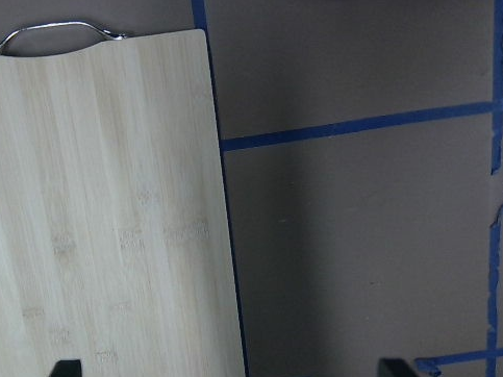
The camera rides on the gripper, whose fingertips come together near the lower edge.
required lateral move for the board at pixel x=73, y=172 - Left.
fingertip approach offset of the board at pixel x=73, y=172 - 24.3 centimeters.
